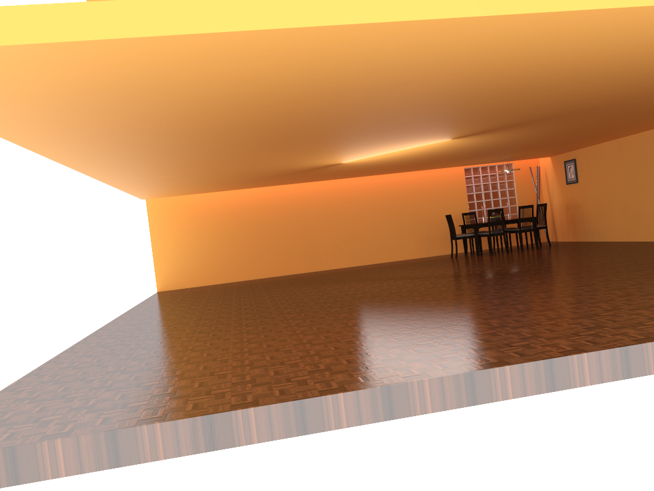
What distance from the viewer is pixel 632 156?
359 inches

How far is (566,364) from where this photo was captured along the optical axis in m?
2.84

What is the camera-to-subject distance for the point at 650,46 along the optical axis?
3.71 m

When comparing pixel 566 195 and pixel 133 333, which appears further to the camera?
pixel 566 195

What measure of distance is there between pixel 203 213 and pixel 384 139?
5.36 m

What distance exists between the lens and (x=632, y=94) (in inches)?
214

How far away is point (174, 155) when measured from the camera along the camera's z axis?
227 inches

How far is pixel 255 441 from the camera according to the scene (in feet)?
8.54

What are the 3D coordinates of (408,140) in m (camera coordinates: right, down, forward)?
(0.97, -1.24, 6.74)

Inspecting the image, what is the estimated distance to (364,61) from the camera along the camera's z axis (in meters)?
3.28

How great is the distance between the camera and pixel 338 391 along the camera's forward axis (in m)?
2.70

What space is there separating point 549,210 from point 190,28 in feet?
34.5

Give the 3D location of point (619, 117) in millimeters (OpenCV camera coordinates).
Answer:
(3536, -1550, 6854)

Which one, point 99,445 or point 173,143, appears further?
point 173,143

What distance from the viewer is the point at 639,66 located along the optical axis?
13.9 ft

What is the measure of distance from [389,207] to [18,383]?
843 centimetres

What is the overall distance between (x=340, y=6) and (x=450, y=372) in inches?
72.2

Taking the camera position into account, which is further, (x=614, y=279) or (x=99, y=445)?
(x=614, y=279)

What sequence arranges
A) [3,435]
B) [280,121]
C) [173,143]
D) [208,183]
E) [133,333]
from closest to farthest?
[3,435] → [280,121] → [173,143] → [133,333] → [208,183]

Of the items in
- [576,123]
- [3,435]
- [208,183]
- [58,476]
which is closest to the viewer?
[58,476]

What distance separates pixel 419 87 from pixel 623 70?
5.36 ft

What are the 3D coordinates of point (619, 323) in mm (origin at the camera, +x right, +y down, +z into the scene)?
(1767, 473, 3425)

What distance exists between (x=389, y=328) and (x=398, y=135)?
279 centimetres
